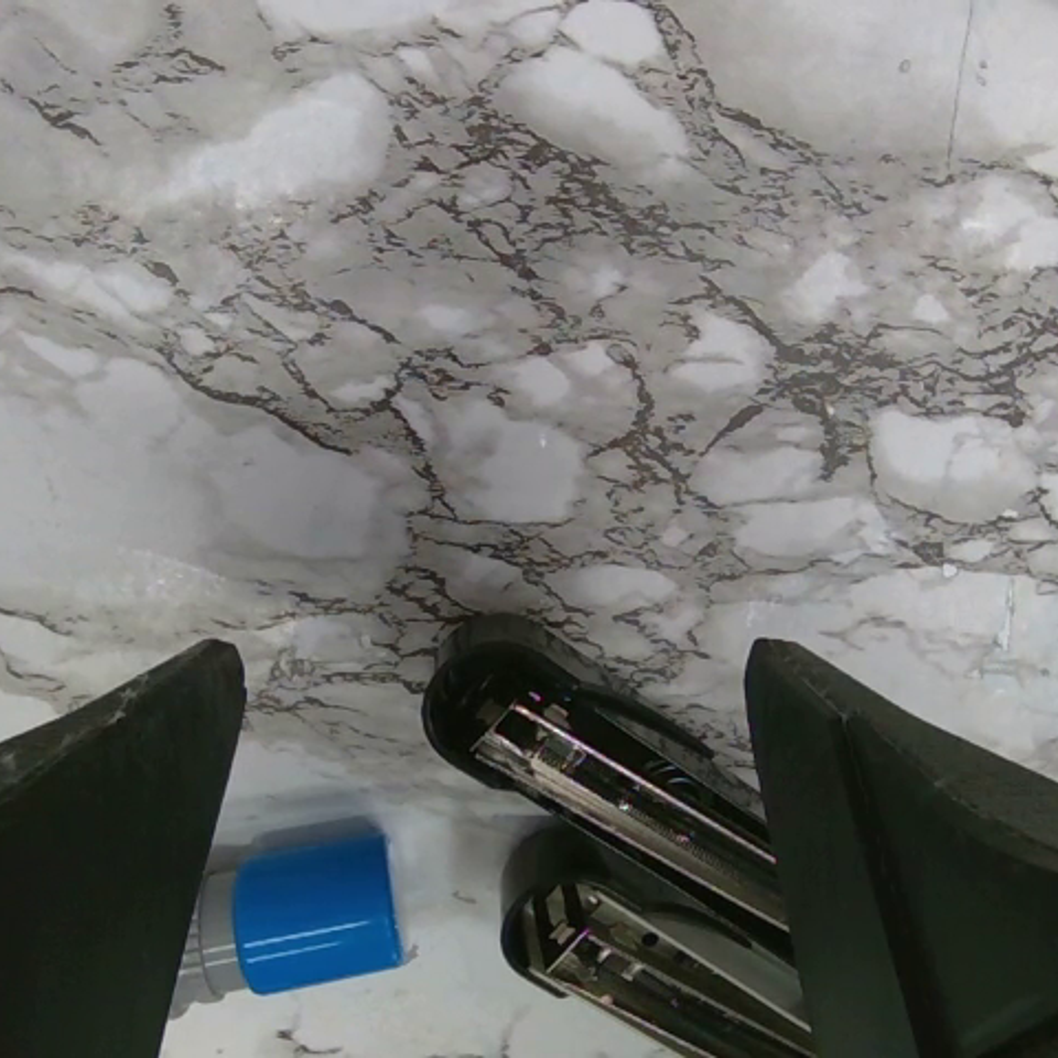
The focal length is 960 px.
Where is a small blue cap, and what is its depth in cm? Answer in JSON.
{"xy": [311, 898], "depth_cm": 18.9}
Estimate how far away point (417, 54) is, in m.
0.165
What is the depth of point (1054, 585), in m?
0.214
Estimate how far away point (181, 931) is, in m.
0.123
